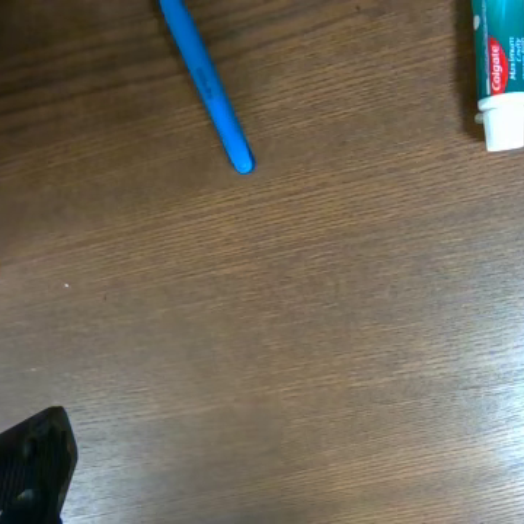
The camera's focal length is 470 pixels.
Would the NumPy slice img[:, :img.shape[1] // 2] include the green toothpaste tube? no
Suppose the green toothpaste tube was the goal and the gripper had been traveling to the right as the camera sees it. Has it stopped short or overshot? stopped short
